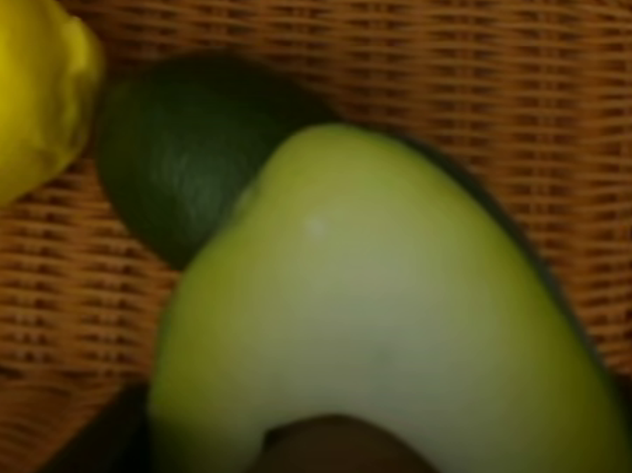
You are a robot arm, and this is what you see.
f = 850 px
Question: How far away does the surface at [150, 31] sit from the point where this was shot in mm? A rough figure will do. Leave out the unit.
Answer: 277

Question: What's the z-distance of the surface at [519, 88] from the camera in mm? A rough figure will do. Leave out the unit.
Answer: 275

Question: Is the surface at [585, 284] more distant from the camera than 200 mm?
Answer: yes

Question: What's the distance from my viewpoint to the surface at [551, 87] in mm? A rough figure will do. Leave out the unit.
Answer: 274

